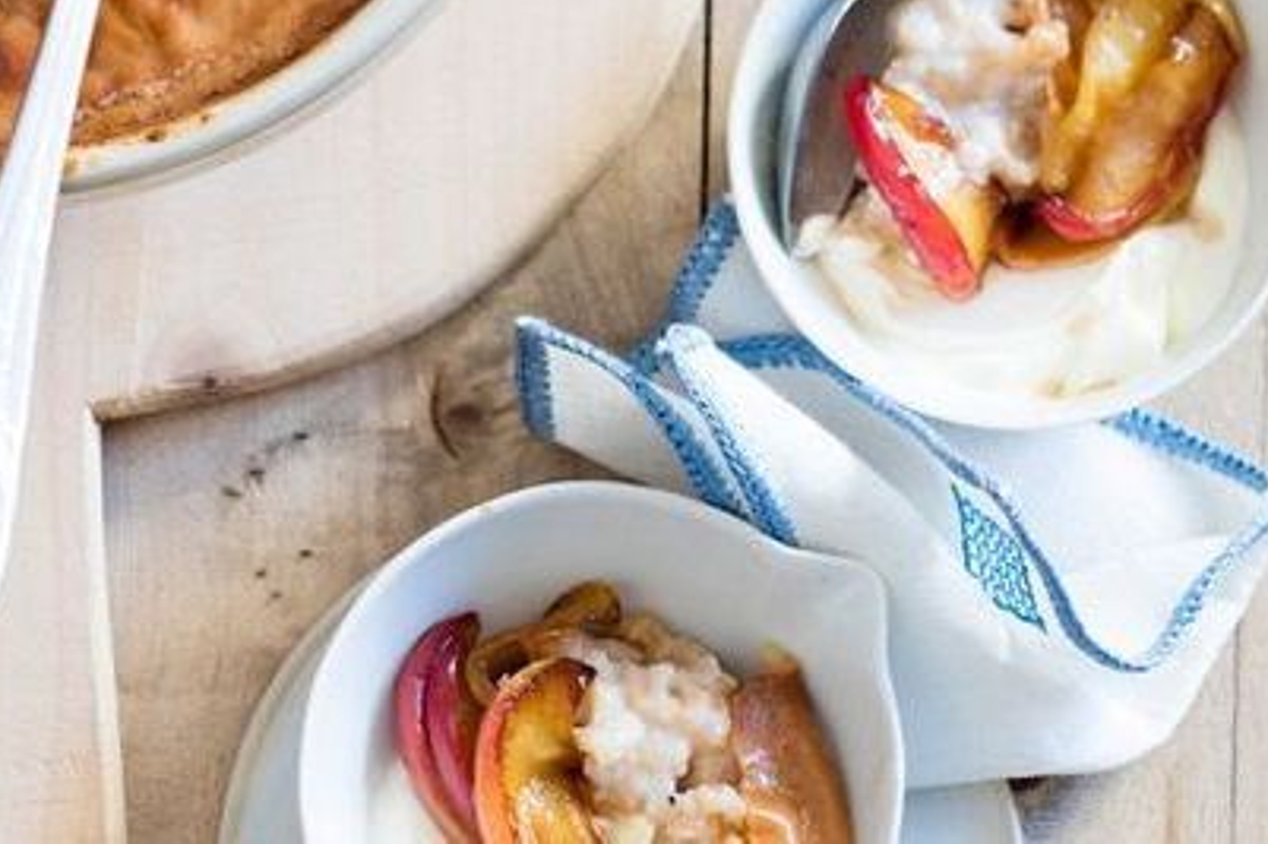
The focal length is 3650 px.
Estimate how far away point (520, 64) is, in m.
0.76
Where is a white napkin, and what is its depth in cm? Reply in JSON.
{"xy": [940, 516], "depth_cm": 74.7}
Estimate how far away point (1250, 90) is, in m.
0.73
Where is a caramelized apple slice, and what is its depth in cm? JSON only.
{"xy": [1117, 39], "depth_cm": 73.2}
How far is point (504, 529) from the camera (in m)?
0.74
